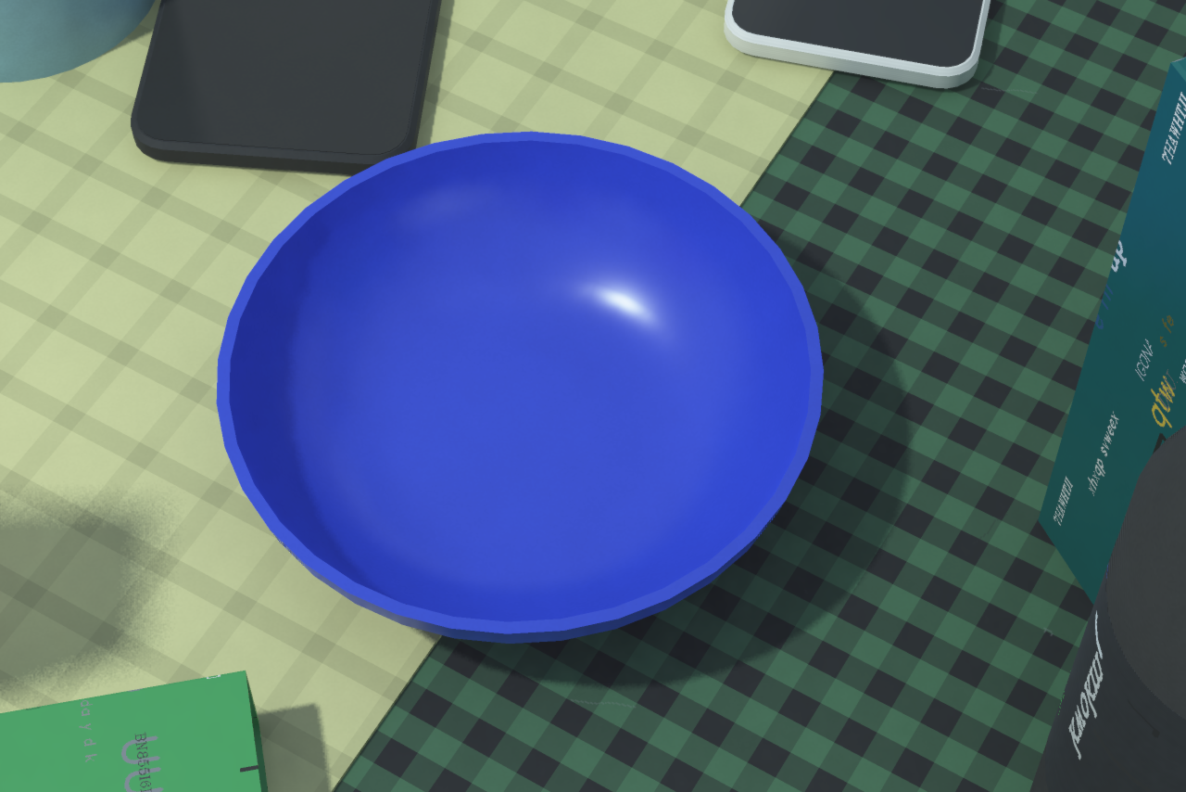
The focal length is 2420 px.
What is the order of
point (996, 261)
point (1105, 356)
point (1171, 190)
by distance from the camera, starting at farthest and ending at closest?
point (996, 261), point (1105, 356), point (1171, 190)

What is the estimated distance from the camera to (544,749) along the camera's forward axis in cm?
56.0

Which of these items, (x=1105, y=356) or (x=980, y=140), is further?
(x=980, y=140)

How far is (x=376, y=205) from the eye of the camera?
2.001ft

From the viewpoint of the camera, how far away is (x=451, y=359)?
614mm

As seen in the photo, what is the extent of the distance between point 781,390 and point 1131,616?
0.539 ft

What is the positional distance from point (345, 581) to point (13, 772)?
8.3cm

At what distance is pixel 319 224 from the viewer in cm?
60.0

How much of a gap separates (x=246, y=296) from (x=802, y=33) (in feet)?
0.598

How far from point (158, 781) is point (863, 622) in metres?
0.170

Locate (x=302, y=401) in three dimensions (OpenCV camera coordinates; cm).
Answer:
(-7.1, 0.1, 59.5)

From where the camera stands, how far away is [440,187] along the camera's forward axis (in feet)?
2.018

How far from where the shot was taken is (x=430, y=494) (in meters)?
0.592

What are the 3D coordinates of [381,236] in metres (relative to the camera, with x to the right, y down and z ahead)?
(-0.054, -0.040, 0.614)

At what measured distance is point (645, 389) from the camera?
609mm

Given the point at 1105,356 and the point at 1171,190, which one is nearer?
the point at 1171,190

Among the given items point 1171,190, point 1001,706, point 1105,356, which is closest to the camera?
point 1171,190

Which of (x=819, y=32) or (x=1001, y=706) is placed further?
(x=819, y=32)

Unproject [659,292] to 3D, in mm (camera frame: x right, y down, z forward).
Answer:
(17, -26, 616)

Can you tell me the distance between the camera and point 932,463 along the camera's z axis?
603mm

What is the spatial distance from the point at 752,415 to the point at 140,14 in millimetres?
220

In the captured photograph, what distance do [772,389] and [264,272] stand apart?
0.127m

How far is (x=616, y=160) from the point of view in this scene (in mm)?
610
